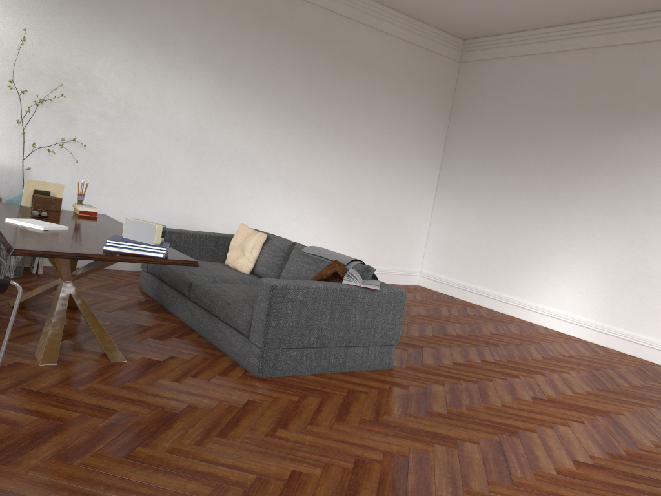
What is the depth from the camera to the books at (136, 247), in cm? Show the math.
Edges: (104, 246), (168, 248)
Real span across the view ≈ 39.5 cm
Span in the image = √((168 − 104)² + (248 − 246)²) = 64 px
Focal length ≈ 570 px
Distance = focal length × real span / span in the image = 570 × 39.5 / 64 = 351.8 cm
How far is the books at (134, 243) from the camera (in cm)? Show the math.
Edges: (106, 240), (169, 244)
Real span across the view ≈ 38.7 cm
Span in the image = √((169 − 106)² + (244 − 240)²) = 63 px
Distance = focal length × real span / span in the image = 570 × 38.7 / 63 = 350.1 cm
